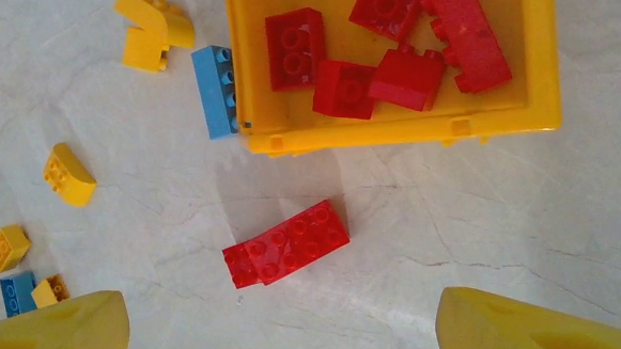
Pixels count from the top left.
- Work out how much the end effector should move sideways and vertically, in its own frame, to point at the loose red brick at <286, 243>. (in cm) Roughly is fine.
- Right: 1 cm, down: 10 cm.
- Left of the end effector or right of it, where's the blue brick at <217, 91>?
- Left.
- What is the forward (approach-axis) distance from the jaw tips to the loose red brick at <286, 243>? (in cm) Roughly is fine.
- 15 cm.
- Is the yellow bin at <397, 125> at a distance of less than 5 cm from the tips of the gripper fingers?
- No.
